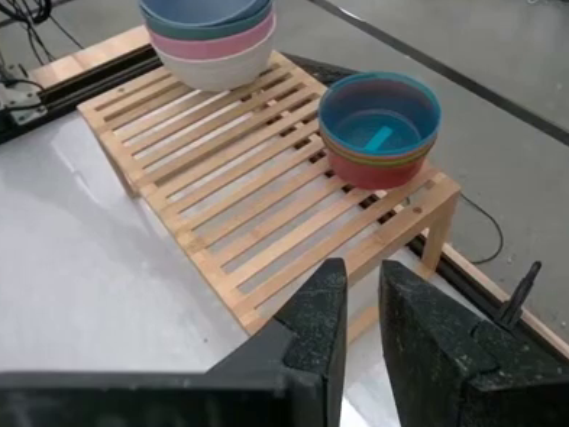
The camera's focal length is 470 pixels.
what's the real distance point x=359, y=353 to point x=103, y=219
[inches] 17.3 inches
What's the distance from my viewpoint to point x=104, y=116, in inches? 23.9 inches
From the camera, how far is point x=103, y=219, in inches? 29.2 inches
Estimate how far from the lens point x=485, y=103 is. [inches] 80.4 inches
